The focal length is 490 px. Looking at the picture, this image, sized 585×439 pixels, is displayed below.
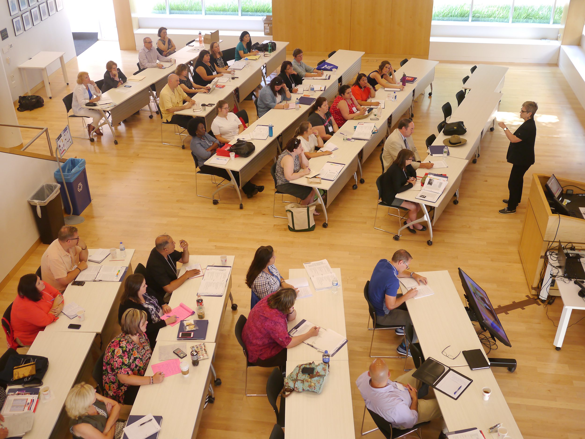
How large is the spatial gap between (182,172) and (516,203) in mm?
5529

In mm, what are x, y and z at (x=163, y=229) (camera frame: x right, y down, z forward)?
(-1910, 152, 7227)

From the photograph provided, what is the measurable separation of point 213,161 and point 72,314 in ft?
10.6

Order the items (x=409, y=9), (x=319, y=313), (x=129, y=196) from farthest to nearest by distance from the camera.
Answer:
(x=409, y=9) → (x=129, y=196) → (x=319, y=313)

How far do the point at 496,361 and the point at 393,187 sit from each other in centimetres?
261

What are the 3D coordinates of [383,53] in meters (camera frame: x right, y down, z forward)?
(2.52, -4.61, 13.55)

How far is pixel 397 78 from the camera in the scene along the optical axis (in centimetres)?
1020

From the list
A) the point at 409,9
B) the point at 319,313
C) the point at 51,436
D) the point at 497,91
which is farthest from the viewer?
the point at 409,9

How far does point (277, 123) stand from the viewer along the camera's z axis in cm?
837

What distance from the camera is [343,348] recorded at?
443 centimetres

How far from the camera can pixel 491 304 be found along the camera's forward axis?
5.41 m

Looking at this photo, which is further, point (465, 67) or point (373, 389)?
point (465, 67)

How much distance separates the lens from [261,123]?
8.34m

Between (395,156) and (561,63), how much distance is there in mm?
8108

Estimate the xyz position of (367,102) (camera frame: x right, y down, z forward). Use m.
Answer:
(1.39, -2.15, 8.97)

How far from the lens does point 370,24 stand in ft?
43.6

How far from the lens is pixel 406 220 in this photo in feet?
24.3

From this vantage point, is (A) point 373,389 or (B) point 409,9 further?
(B) point 409,9

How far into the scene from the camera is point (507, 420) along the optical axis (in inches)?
151

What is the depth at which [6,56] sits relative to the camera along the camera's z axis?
34.2 ft

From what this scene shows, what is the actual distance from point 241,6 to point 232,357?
40.0ft

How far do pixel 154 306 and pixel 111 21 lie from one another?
12.6 meters
